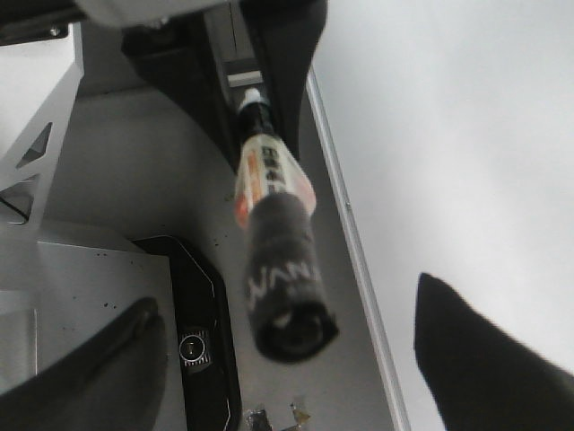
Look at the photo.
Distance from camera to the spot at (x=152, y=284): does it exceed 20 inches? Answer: yes
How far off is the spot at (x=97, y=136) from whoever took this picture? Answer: ~47.1 inches
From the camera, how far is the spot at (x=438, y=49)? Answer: ~14.0 inches
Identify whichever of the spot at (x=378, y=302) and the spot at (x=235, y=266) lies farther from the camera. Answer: the spot at (x=235, y=266)
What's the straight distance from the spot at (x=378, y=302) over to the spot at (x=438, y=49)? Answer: ~8.8 inches
